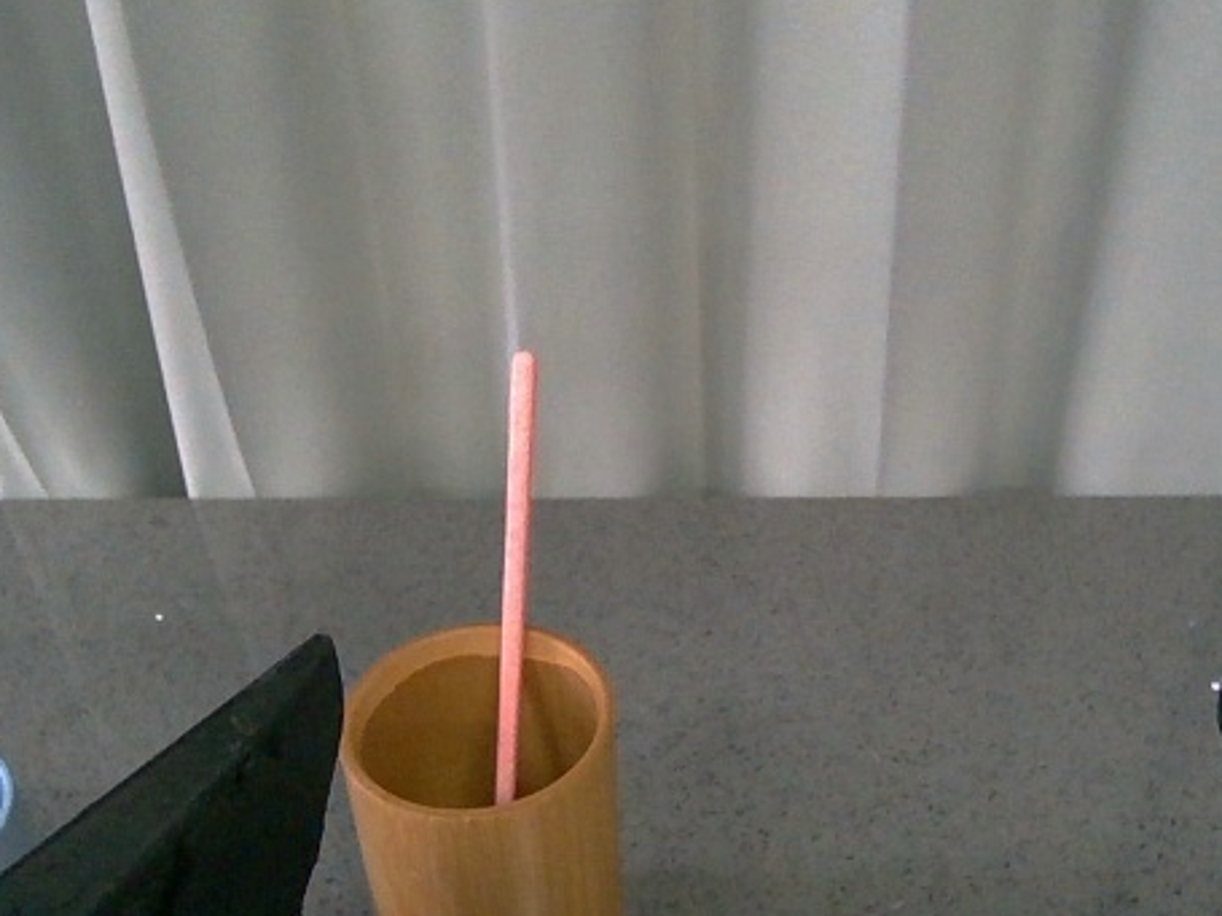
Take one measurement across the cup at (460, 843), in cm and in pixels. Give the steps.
Real span ≈ 7.5 cm
Edge pixels: (362, 848), (617, 837)
Span in pixels = √((617 − 362)² + (848 − 837)²) = 255 px
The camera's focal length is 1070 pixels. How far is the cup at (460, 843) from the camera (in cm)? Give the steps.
Distance from the camera = focal length × real span ÷ span in pixels = 1070 × 7.5 ÷ 255 = 31.5 cm
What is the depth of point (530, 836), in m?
0.293
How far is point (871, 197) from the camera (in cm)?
55.1
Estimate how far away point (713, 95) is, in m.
0.557
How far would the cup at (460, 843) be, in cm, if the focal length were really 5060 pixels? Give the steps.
Distance from the camera = focal length × real span ÷ span in pixels = 5060 × 7.5 ÷ 255 = 148.8 cm
